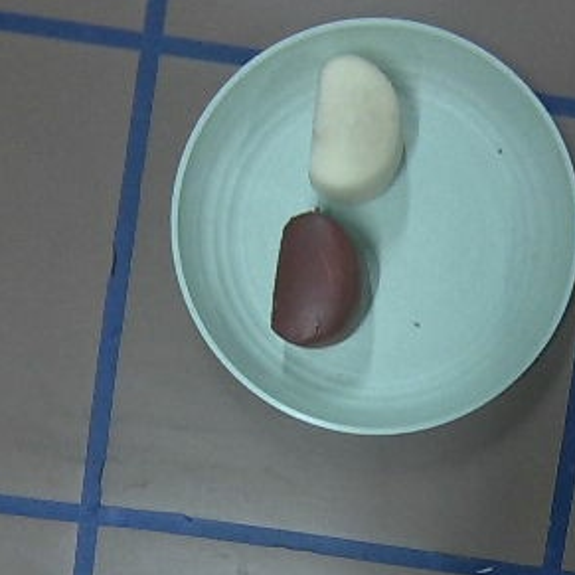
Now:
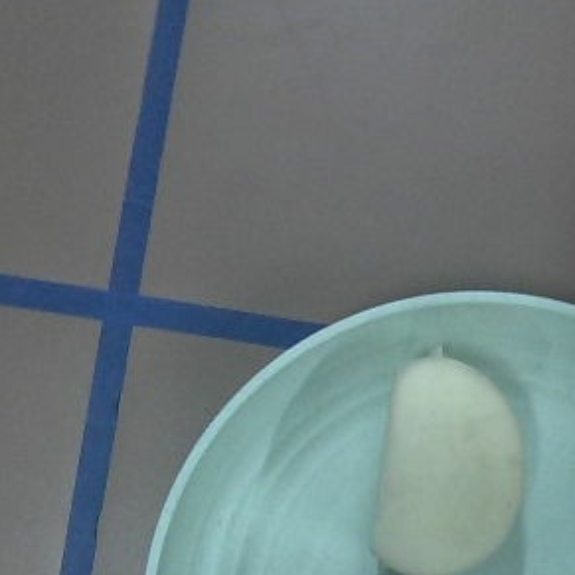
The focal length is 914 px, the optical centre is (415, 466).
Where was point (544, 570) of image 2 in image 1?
[422, 208]
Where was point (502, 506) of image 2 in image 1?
[388, 148]
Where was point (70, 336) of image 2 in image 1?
[117, 62]
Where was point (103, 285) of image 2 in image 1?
[139, 28]
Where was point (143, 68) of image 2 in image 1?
out of view
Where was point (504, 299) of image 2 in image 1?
[390, 23]
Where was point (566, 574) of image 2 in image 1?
[435, 210]
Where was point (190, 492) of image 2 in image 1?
[199, 148]
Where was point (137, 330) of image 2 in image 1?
[163, 58]
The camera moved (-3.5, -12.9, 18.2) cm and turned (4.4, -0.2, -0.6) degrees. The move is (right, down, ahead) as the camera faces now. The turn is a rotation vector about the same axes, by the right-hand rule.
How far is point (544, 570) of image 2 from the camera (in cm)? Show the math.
Match in image 1: (422, 208)
Lens distortion: small
With the camera's turn undone = (422, 208) rotated by (-4.4, 0.2, 0.6) degrees = (427, 282)
Parallax in y = 282 - 570 = -288 px
Pixels from centre = 282 - 466 = -184 px
Depth = (focal length · move down - pixels from centre · move ahead) / parallax = (914 · (-12.9) - (-184) · 18.2) / (-288) = (-11790.6 - (-3348.8)) / (-288) = -8441.8 / (-288) = 29.3 cm
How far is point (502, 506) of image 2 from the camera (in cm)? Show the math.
Match in image 1: (388, 148)
Lens distortion: small
With the camera's turn undone = (388, 148) rotated by (-4.4, 0.2, 0.6) degrees = (395, 225)
Parallax in y = 225 - 506 = -281 px
Pixels from centre = 225 - 466 = -241 px
Depth = (focal length · move down - pixels from centre · move ahead) / parallax = (914 · (-12.9) - (-241) · 18.2) / (-281) = (-11790.6 - (-4386.2)) / (-281) = -7404.4 / (-281) = 26.4 cm
